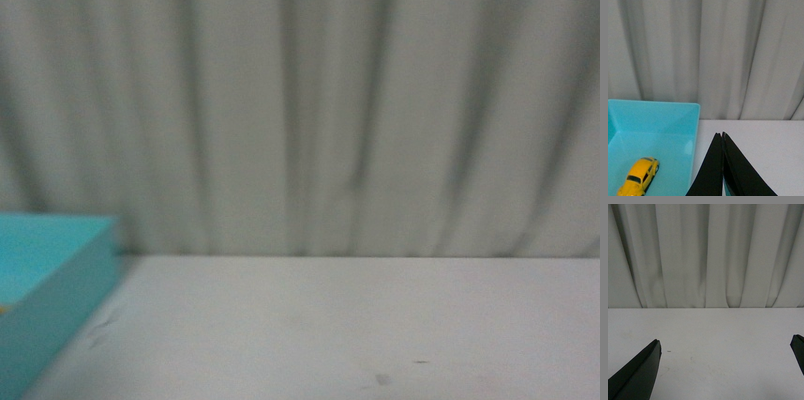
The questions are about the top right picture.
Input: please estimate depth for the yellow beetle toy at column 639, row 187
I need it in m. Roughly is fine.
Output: Its depth is about 0.37 m.
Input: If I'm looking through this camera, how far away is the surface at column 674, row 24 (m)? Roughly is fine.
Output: Depth: 0.42 m.
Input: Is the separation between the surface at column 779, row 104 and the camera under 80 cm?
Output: yes
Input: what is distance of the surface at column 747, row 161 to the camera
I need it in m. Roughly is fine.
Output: The camera is 0.08 m from the surface at column 747, row 161.
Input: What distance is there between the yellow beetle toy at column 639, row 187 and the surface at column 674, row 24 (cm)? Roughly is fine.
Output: About 33 cm, straight-line.
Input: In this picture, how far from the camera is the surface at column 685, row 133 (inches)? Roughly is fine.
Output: Maybe 21 in.
